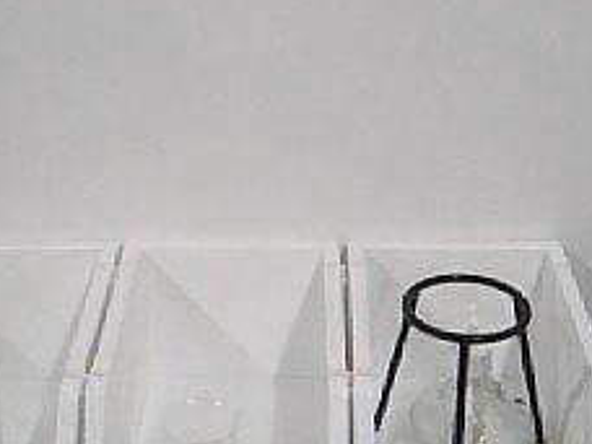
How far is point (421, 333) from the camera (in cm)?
92.5
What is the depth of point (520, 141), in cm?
88.4
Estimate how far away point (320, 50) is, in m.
0.860
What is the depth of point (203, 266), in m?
0.914
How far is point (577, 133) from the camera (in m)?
0.881
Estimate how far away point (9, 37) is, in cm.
85.0
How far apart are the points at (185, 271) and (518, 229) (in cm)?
23.9
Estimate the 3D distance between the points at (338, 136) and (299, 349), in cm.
16.5
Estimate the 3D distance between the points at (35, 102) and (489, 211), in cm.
32.5
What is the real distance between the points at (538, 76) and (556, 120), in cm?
3.5
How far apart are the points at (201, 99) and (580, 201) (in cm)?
27.5
